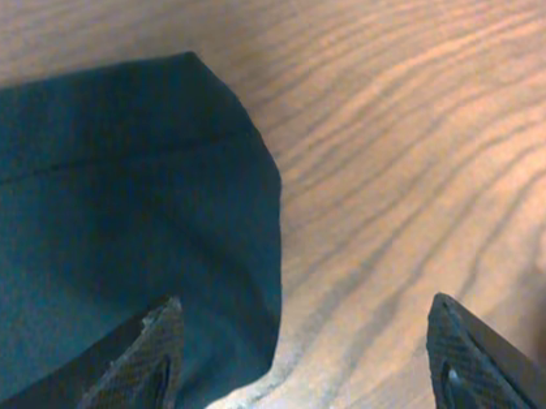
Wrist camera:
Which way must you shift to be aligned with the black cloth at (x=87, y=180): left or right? Left
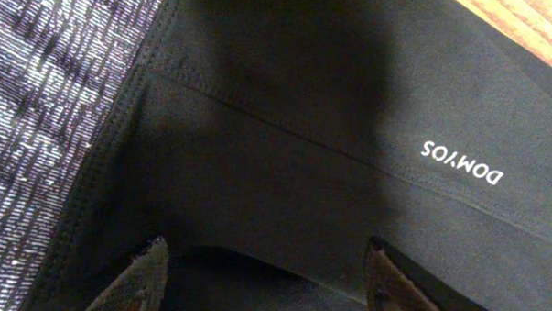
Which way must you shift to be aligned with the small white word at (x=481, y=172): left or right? Right
